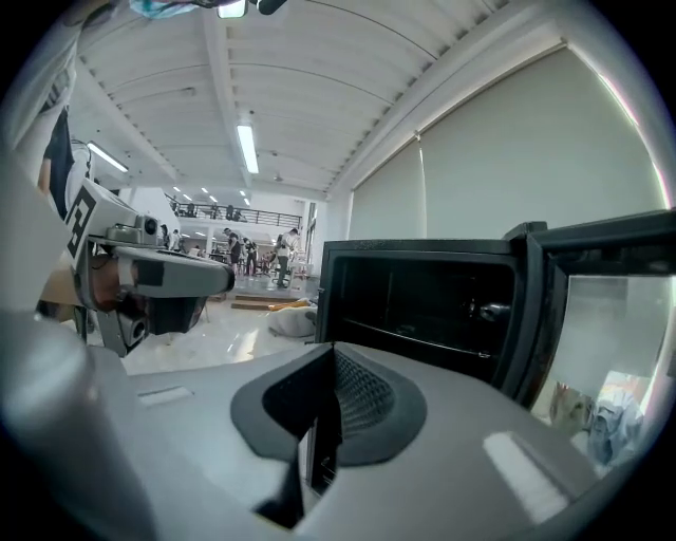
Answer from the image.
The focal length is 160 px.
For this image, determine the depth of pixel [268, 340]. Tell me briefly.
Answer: Estimated at 6.3 ft.
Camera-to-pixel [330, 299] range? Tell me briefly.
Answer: Depth: 1.2 ft.
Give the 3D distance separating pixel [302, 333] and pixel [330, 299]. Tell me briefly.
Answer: About 5.6 ft, straight-line.
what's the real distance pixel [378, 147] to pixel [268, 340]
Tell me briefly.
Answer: Somewhere around 10.2 ft.
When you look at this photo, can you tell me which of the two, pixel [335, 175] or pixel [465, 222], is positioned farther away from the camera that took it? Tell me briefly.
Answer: Looks like pixel [335, 175].
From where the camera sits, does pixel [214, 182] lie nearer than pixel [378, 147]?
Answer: No
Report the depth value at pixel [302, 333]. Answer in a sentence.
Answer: Pixel [302, 333] sits about 6.1 ft away.
